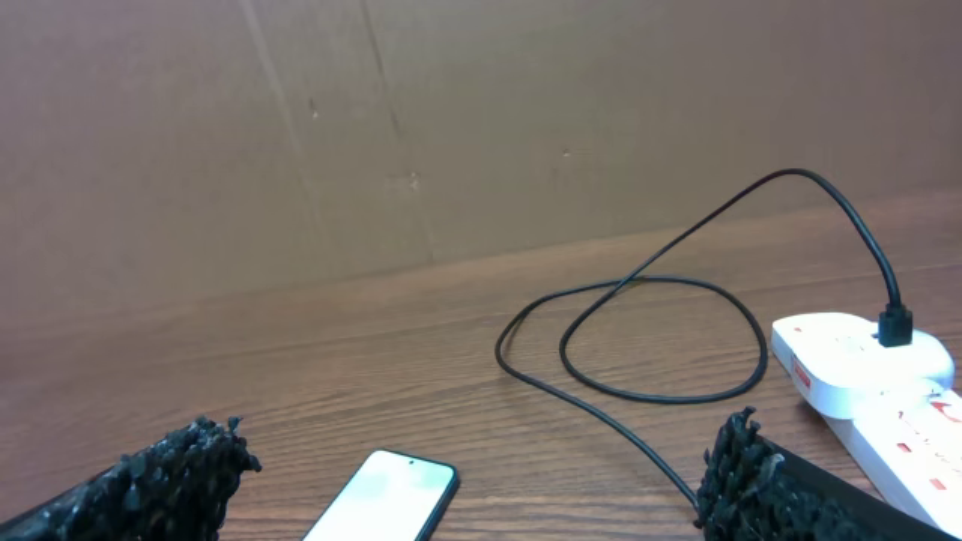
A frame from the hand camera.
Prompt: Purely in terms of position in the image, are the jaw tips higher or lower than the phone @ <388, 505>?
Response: Higher

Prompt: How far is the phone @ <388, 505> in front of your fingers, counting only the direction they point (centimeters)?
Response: Roughly 14.9 centimeters

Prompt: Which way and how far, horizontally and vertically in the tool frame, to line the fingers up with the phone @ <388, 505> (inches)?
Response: 2.3 inches left, 7.8 inches down

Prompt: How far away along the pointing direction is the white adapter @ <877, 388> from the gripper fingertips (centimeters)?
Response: Roughly 13.8 centimeters

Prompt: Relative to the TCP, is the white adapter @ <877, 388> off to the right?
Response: Yes

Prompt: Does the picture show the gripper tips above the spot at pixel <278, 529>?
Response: Yes

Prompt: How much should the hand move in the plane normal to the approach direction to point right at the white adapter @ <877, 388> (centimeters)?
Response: 21.3 centimeters right, 9.5 centimeters down

